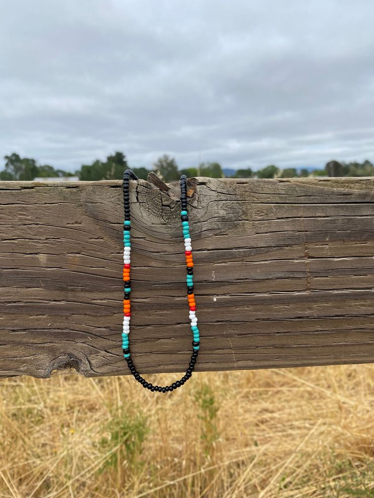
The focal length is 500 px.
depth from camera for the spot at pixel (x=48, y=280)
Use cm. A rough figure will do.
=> About 43 centimetres.
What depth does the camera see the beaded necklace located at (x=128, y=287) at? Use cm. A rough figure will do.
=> About 43 centimetres.
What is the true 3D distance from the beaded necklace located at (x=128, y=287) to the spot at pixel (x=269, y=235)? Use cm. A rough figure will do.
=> About 13 centimetres.
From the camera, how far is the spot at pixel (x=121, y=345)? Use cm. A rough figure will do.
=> About 44 centimetres.
